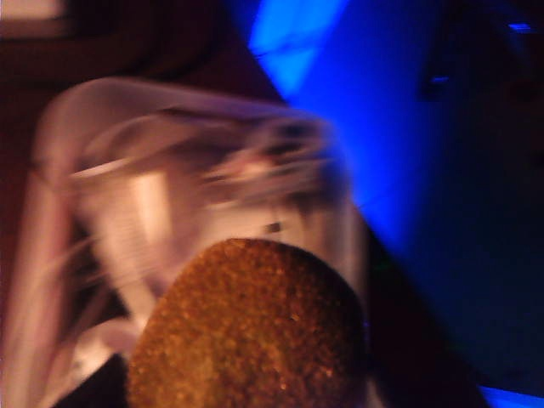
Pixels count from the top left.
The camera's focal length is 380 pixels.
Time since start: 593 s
Of the two, the spot at [86, 42] and the spot at [211, 201], which one is farther back? Return JSON.
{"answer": "spot at [86, 42]"}
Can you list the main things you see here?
A fuzzy brown rounded object, a clear plastic container, blue light
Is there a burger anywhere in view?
No, I don't see a burger.
Please verify whether the lens is less than 56 millimeters from the fuzzy brown fruit at [248, 331]. Return JSON.
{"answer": false}
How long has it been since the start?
It has been 593 seconds since the start.
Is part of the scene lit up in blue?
Yes, on the right side.
